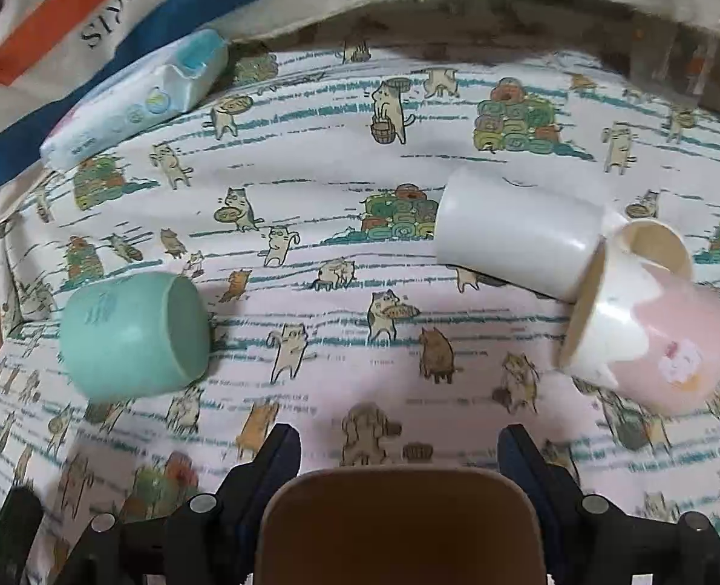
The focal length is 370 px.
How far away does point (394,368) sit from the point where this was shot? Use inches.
9.3 inches.
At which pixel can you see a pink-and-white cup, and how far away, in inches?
(648,340), 5.6 inches
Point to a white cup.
(515,231)
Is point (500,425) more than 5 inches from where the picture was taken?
Yep.
